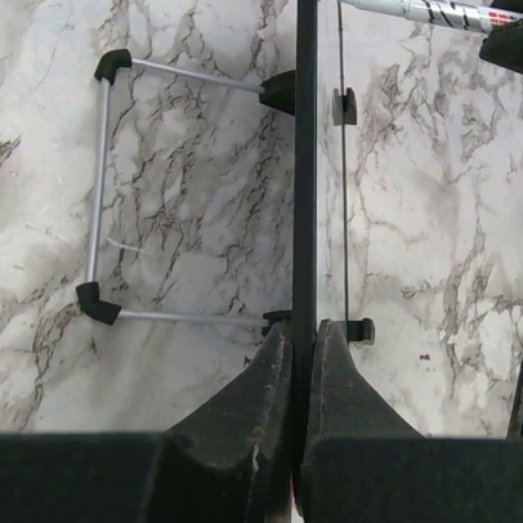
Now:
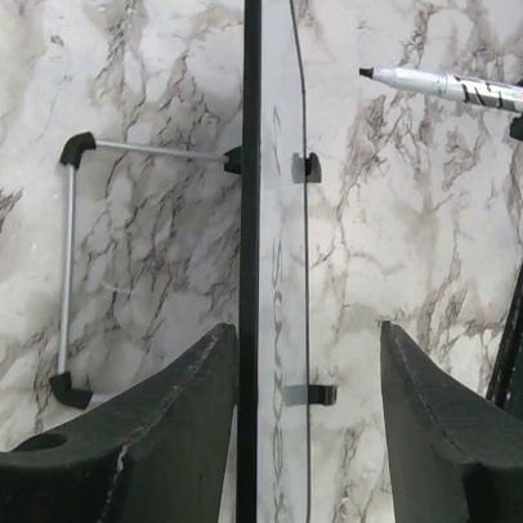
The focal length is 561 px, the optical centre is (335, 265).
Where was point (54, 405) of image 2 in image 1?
[56, 368]
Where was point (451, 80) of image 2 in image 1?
moved
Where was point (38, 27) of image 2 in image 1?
out of view
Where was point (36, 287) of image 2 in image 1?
[37, 240]
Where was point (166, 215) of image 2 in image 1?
[176, 172]
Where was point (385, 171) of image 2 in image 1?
[403, 140]
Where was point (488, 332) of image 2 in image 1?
[517, 309]
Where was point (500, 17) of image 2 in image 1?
out of view
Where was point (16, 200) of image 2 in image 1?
[13, 147]
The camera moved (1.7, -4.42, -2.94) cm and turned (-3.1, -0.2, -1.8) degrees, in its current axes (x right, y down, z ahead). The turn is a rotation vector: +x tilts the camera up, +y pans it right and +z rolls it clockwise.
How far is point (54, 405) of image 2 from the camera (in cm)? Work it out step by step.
In image 1: (56, 368)
Lens distortion: small
Corrected for the turn = (56, 368) rotated by (3.1, 0.2, 1.8) degrees = (58, 328)
Parallax in y = 328 - 405 = -77 px
Pixels from centre = 328 - 265 = 63 px
Depth = (focal length · move down - pixels from centre · move ahead) / parallax = (561 · (-4.42) - 63 · (-2.94)) / (-77) = (-2479.62 - (-185.22)) / (-77) = -2294.4 / (-77) = 29.8 cm
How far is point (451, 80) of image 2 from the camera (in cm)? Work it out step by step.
In image 1: it moved, so can't triangulate
Depth by eye ≈ 21.7 cm
